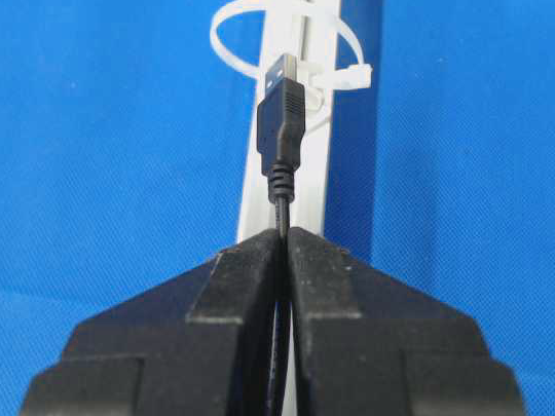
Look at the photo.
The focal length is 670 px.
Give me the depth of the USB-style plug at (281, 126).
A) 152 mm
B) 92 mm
A)
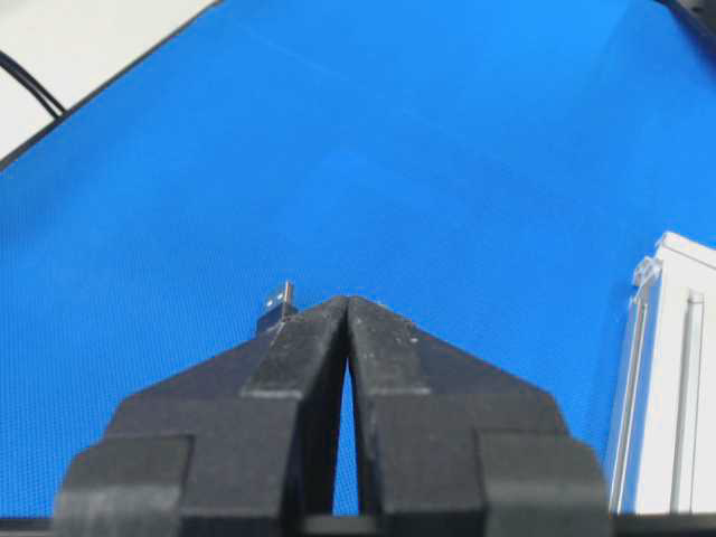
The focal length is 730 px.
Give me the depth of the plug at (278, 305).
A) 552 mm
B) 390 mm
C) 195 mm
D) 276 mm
D)
